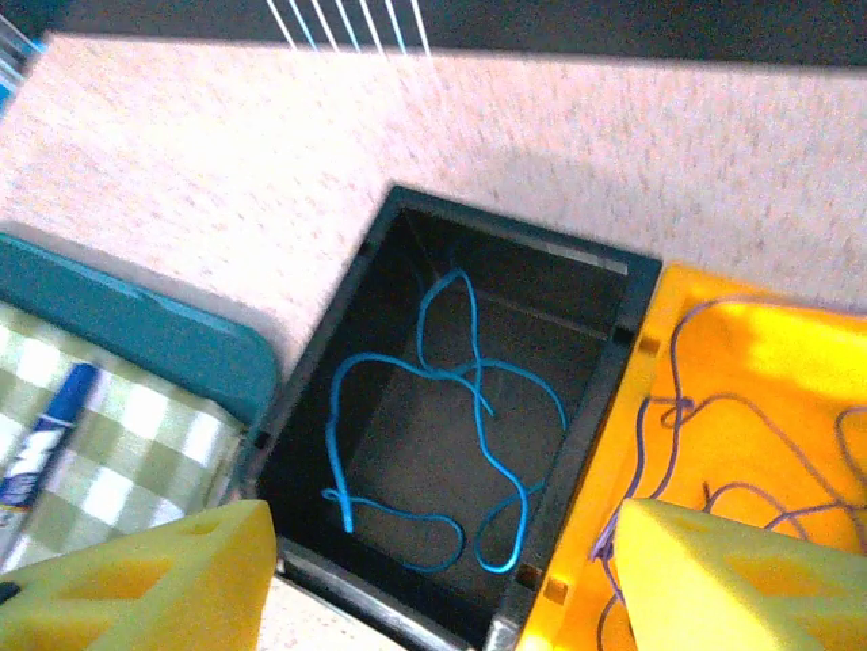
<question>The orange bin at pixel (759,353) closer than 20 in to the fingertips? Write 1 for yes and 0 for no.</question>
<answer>1</answer>
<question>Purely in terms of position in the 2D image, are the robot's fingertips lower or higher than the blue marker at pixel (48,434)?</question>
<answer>lower</answer>
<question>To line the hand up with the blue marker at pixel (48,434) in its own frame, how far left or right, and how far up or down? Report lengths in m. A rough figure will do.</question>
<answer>0.22 m to the left and 0.11 m down</answer>
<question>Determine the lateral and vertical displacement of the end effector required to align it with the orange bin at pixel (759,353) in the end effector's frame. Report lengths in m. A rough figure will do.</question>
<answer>0.13 m to the right and 0.03 m down</answer>
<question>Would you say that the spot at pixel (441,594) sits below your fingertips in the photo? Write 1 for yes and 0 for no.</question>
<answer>1</answer>
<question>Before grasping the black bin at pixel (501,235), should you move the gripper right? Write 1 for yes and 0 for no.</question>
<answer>1</answer>
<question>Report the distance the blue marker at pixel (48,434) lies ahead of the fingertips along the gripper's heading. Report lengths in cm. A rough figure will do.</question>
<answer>17 cm</answer>
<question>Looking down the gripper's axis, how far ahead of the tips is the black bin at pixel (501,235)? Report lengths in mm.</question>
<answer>142 mm</answer>
